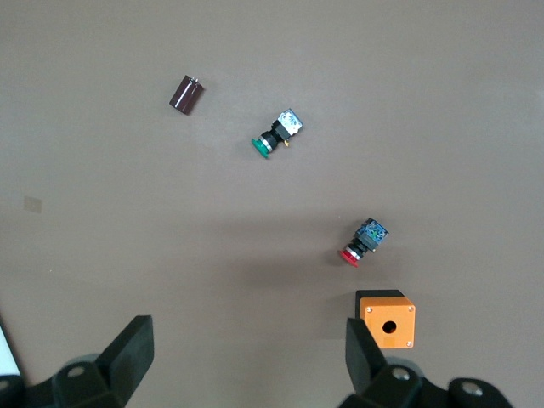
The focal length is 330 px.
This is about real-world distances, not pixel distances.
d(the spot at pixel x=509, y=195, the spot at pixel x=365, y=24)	36.2 centimeters
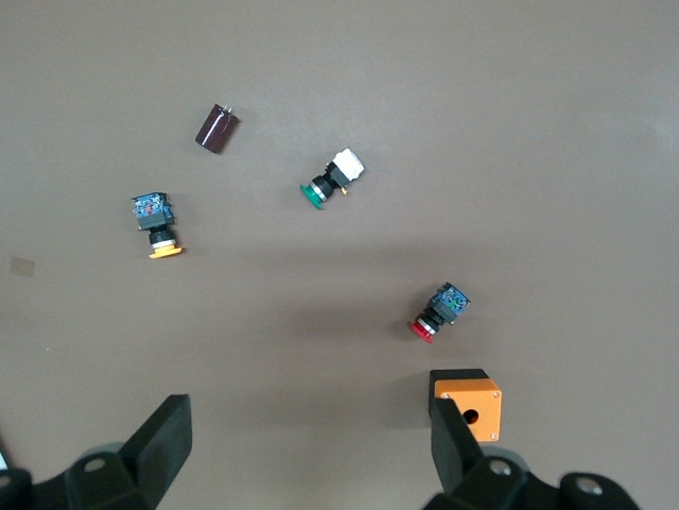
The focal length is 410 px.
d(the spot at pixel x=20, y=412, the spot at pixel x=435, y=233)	62.8 centimeters
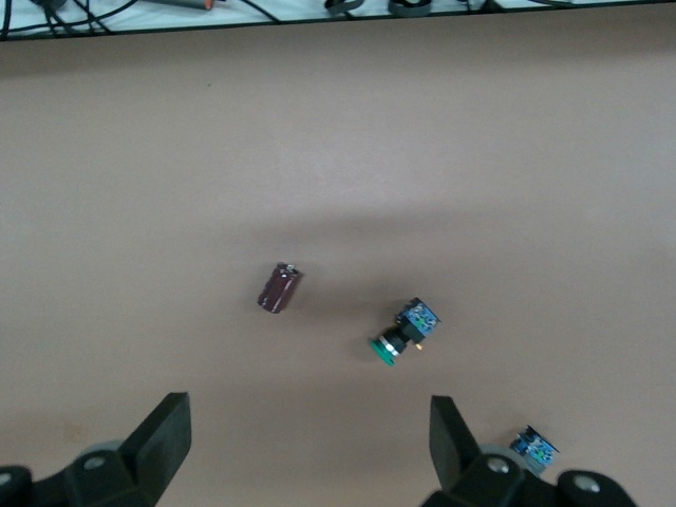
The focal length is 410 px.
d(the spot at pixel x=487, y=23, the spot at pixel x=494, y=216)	20.9 centimeters
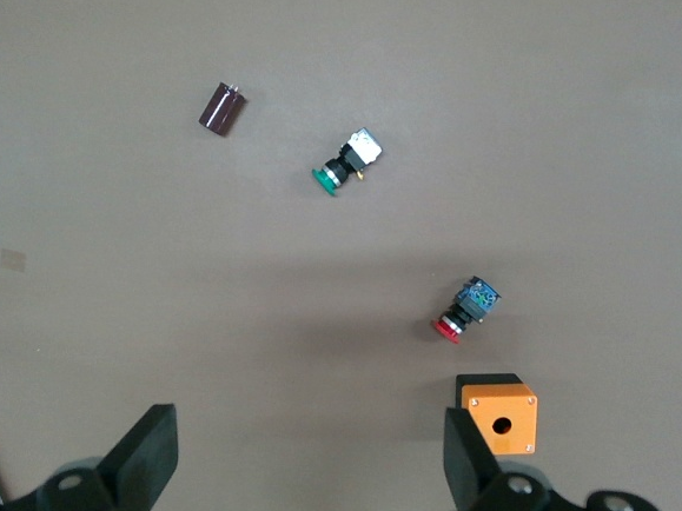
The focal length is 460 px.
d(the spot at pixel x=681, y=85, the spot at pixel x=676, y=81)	0.7 centimeters
